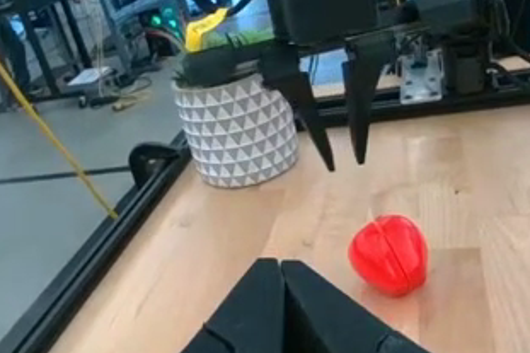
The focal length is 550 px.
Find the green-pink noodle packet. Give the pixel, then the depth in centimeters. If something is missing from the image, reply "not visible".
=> not visible
Where in the image do you see a strawberry, and how far from the camera (in centimeters)? If something is missing from the image, reply "not visible".
=> (387, 251), 40.7cm
